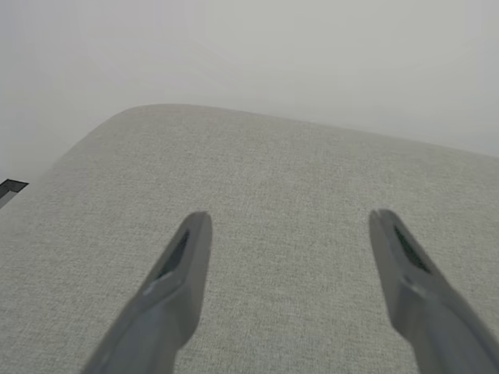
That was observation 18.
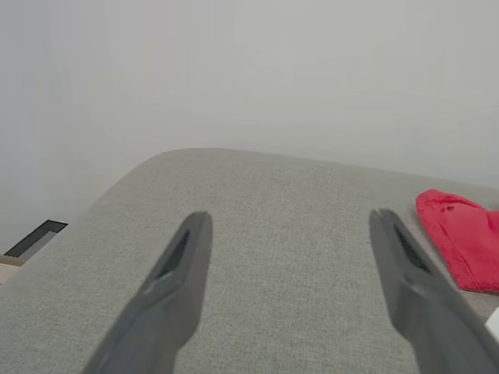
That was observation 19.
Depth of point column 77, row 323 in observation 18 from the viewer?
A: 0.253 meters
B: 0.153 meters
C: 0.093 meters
A
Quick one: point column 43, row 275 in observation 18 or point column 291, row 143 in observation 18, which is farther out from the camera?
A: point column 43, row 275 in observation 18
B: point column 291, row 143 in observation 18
B
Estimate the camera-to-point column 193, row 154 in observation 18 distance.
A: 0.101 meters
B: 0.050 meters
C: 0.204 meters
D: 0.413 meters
D
